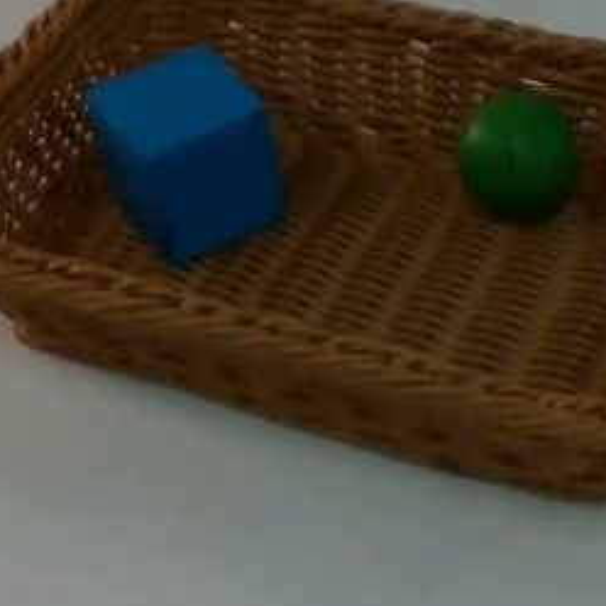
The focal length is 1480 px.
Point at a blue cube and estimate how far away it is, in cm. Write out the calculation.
Position in the image: (184, 133)
Edge pixels: (154, 62), (227, 245)
Size in pixels = sqrt((227 - 154)**2 + (245 - 62)**2) = 197 px
Physical size ~ 7.0 cm
Distance = focal length * physical size / size in pixels = 1480 * 7.0 / 197 = 52.6 cm
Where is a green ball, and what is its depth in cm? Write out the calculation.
Position in the image: (521, 140)
Edge pixels: (519, 91), (519, 221)
Size in pixels = 221 - 91 = 130 px
Physical size ~ 4.6 cm
Distance = focal length * physical size / size in pixels = 1480 * 4.6 / 130 = 52.4 cm
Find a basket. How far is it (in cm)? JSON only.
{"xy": [548, 357], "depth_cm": 50.5}
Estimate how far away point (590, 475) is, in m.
0.46
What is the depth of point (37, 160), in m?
0.56
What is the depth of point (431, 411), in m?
0.44
